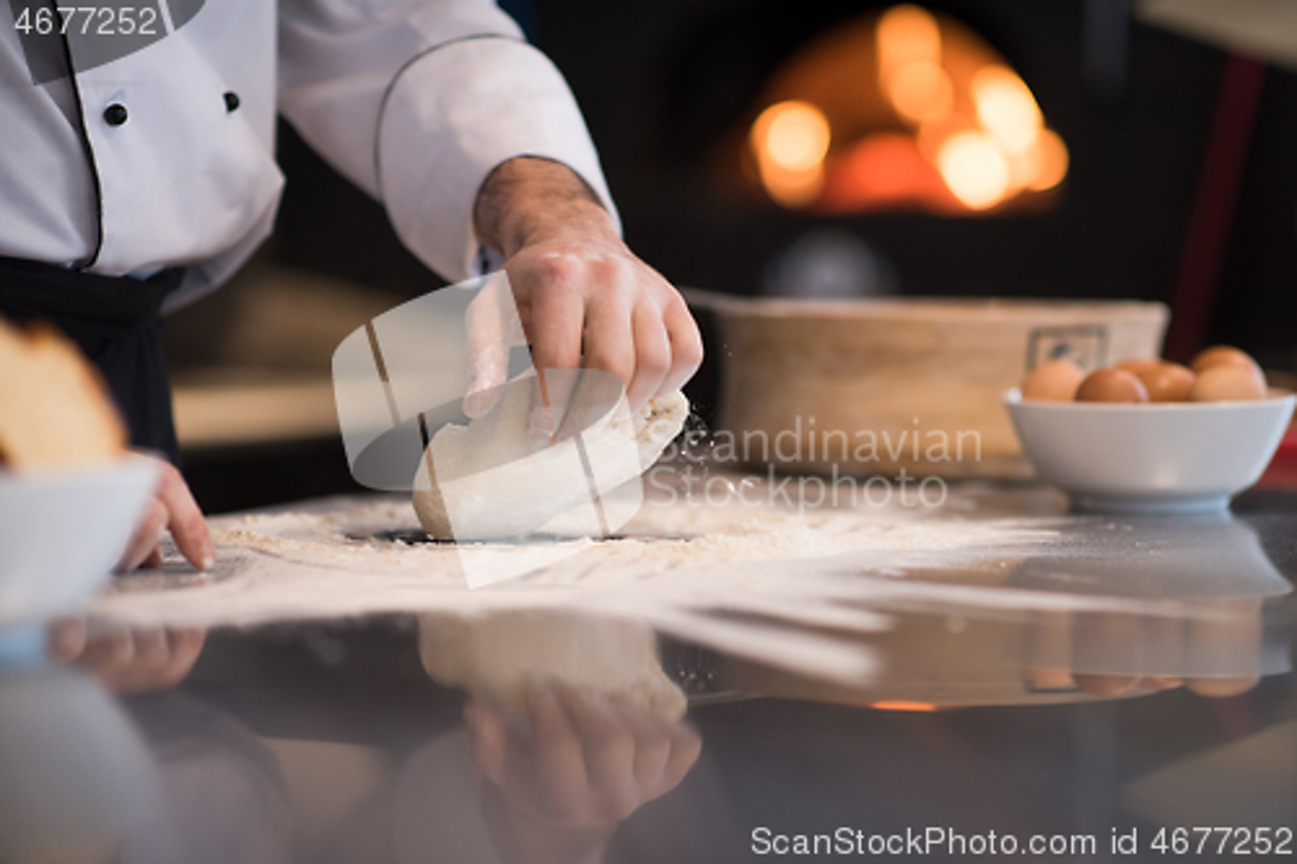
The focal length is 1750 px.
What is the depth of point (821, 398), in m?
1.438
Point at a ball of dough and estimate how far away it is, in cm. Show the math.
Location: (530, 470)
Endpoints: (416, 499), (683, 424)
Span in pixels = sqrt((683 - 416)**2 + (499 - 424)**2) = 277 px
Physical span ~ 16.5 cm
Distance from the camera = focal length * physical span / span in pixels = 1750 * 16.5 / 277 = 104.2 cm
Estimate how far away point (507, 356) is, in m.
0.994
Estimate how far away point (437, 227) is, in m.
1.284
